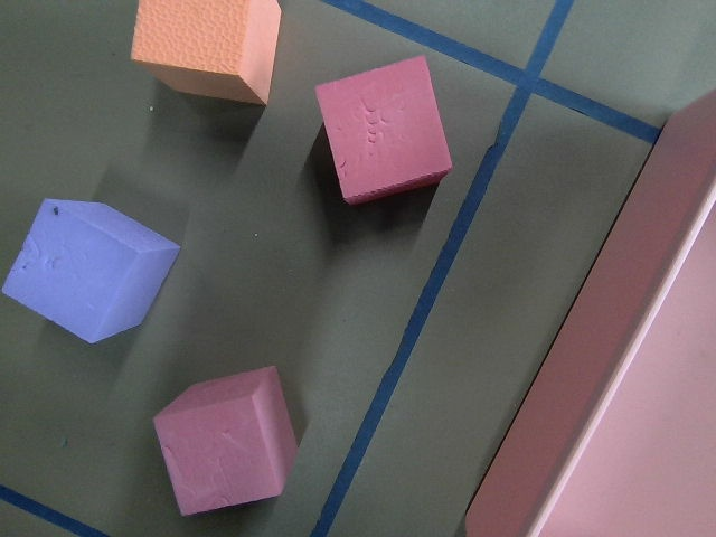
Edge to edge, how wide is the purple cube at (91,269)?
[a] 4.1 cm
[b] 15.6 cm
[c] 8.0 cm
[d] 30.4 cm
c

